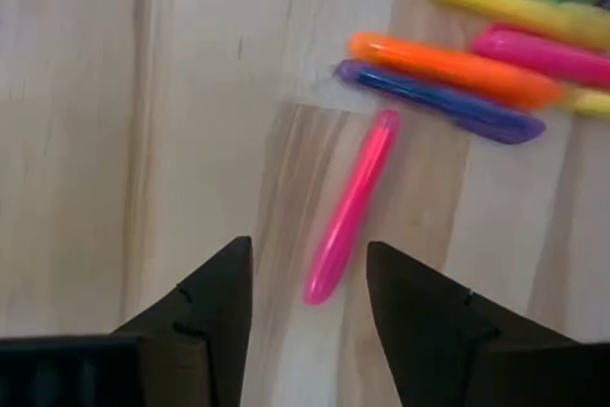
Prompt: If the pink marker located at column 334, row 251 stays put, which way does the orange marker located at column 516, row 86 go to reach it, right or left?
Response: left

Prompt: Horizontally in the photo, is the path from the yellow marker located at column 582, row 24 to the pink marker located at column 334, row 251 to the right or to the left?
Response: left

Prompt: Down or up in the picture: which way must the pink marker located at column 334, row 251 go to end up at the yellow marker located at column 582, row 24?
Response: up

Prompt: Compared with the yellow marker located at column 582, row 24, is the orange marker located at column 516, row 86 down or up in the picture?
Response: down

